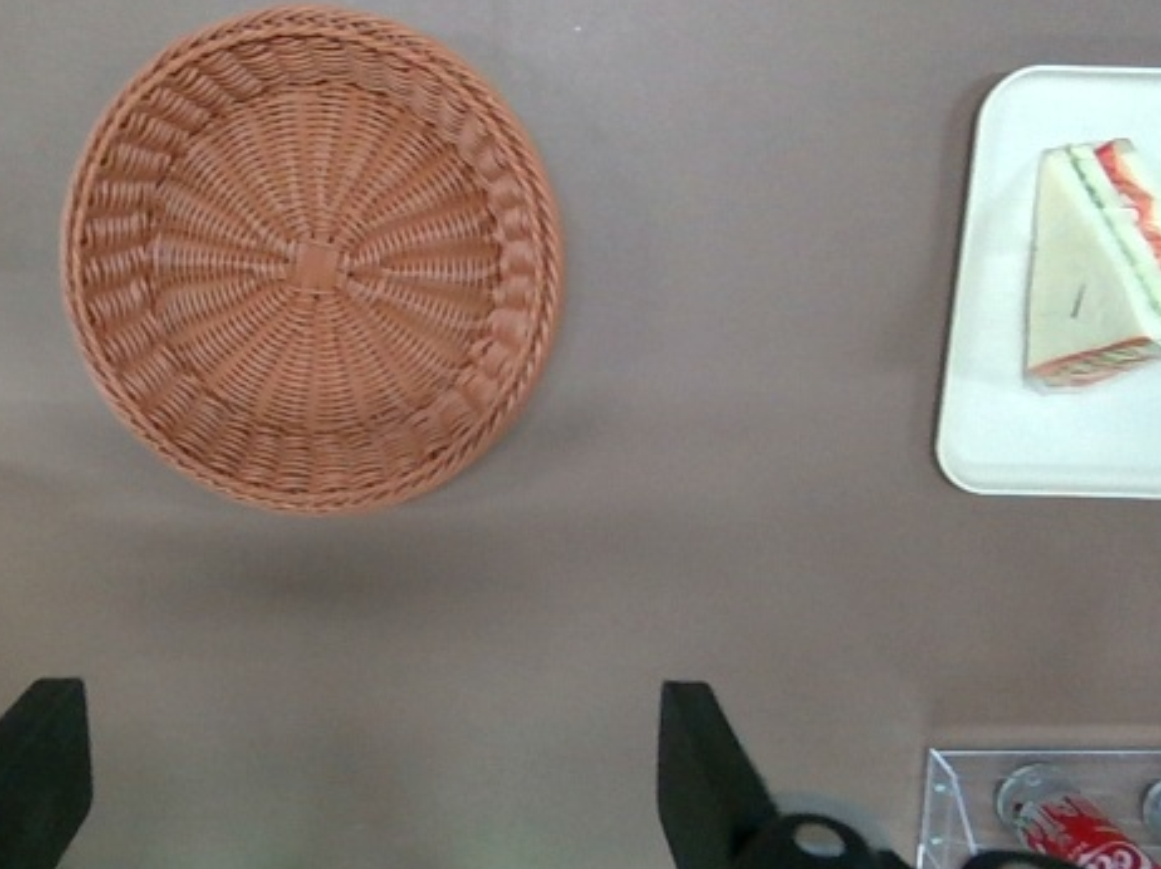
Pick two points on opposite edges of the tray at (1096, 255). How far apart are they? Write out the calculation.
True size ≈ 26.6 cm
Edge pixels: (1092, 496), (1100, 69)
Apparent size = √((1100 − 1092)² + (496 − 69)²) = 427 px
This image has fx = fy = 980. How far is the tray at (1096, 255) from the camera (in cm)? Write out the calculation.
Depth = focal length × true size ÷ apparent size = 980 × 26.6 ÷ 427 = 61.0 cm
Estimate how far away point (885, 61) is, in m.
0.58
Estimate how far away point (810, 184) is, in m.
0.60
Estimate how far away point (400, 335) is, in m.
0.61
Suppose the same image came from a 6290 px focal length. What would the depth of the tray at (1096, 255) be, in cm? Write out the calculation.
Depth = focal length × true size ÷ apparent size = 6290 × 26.6 ÷ 427 = 391.8 cm
